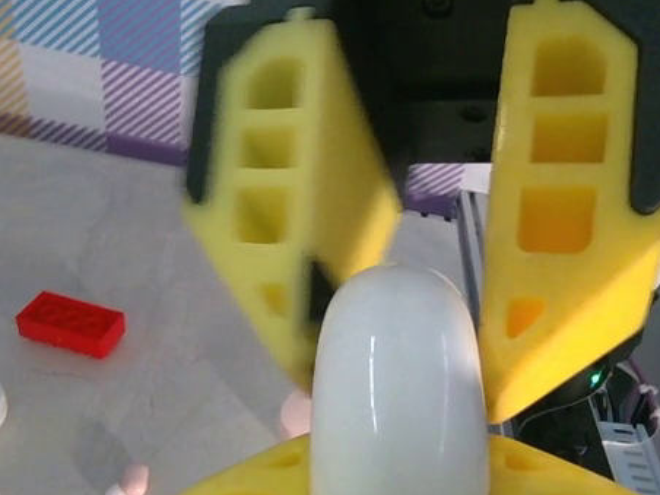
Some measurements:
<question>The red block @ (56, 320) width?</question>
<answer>34 millimeters</answer>
